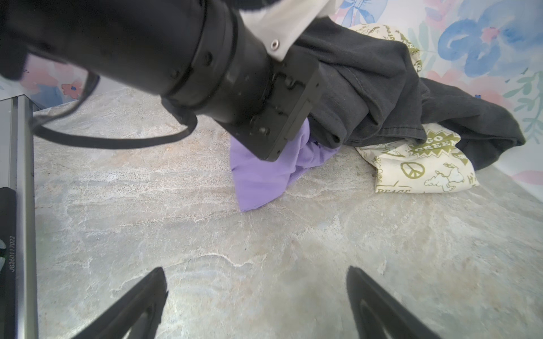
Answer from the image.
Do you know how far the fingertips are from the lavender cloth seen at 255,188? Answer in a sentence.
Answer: Distance from the claw tips to the lavender cloth seen at 255,188 is estimated at 171 mm.
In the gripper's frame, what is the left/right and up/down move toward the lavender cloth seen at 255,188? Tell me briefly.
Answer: Go 1 mm left and 54 mm down.
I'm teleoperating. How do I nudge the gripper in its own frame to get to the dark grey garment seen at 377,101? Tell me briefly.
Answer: It's 182 mm right, 45 mm up and 230 mm forward.
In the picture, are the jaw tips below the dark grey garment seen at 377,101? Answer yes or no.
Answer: Yes.
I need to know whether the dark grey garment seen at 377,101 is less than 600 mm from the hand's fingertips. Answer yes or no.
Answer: yes
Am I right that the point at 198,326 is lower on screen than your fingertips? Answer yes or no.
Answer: Yes.
